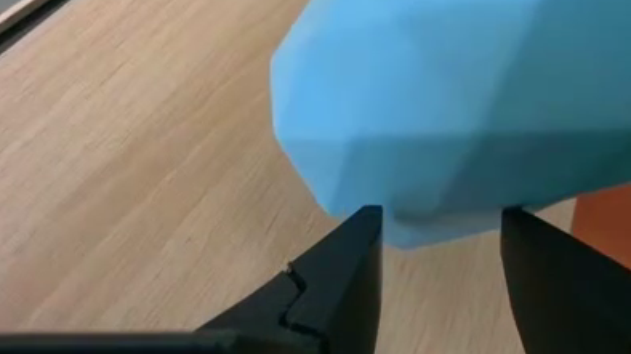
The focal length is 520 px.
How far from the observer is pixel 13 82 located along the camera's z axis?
179 mm

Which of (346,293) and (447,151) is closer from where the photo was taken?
(346,293)

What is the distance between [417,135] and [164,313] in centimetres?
9.5

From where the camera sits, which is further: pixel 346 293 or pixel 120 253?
pixel 120 253

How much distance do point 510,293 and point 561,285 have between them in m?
0.024

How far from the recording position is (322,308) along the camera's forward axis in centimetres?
6.5

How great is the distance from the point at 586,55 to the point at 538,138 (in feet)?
0.061

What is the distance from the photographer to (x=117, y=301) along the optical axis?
0.506ft

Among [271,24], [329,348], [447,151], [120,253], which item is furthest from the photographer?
[271,24]

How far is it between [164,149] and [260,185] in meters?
0.032

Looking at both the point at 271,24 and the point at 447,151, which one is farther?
the point at 271,24

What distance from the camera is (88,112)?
0.177 m

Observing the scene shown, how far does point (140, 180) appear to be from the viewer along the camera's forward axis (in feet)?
0.558

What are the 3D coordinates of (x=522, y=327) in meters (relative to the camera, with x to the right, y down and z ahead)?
(0.037, 0.027, 0.089)

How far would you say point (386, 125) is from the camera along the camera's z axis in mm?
98

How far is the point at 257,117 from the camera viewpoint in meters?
0.185

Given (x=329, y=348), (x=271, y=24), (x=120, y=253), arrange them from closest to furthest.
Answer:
(x=329, y=348) < (x=120, y=253) < (x=271, y=24)

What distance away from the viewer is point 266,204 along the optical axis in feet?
0.563

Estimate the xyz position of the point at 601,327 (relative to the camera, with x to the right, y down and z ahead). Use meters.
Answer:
(0.036, 0.019, 0.061)

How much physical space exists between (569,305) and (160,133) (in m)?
0.141

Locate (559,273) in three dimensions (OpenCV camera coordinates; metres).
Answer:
(0.036, 0.014, 0.073)

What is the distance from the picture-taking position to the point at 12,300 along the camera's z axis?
151 millimetres

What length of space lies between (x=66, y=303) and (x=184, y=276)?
0.098ft
